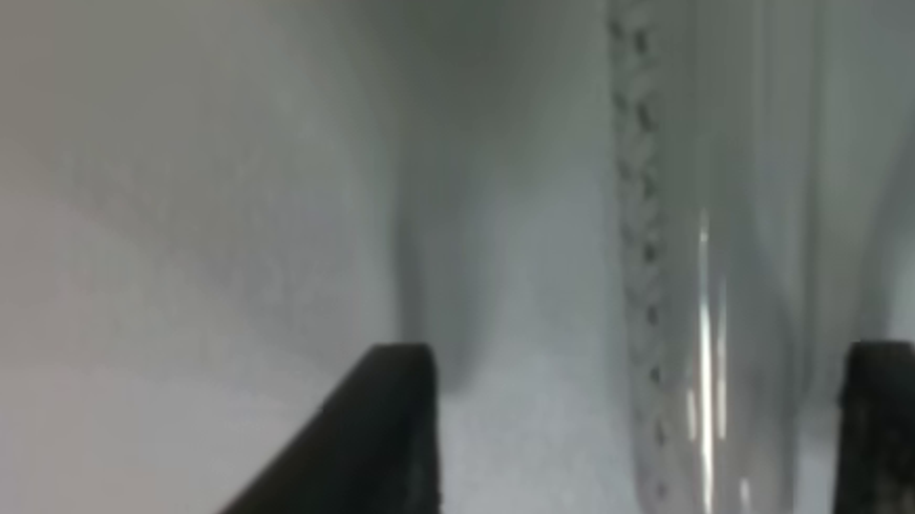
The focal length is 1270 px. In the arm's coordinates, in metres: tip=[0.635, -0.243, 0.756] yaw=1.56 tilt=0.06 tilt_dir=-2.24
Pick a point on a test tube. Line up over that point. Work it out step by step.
Test tube: at (701, 126)
Going straight down, the gripper lands at: (623, 376)
Gap right in the image ~ 0.007 m
Gap up in the image ~ 0.028 m
Image right, in the arm's axes = (cos(yaw), sin(yaw)) = (cos(1.56), sin(1.56)) = (0.011, 1.000)
Image up, in the arm's axes = (-sin(yaw), cos(yaw)) = (-1.000, 0.011)
Move = gap right * image right + gap up * image up = 0.007 * (0.011, 1.000) + 0.028 * (-1.000, 0.011) = (-0.028, 0.007) m
Target = tip + move = (0.635, -0.243) + (-0.028, 0.007) = (0.607, -0.236) m
Distance to move = sqrt((-0.028)**2 + 0.007**2) = 0.029 m
Already lined up (within 0.02 m)? 0.029 >= 0.02, so no
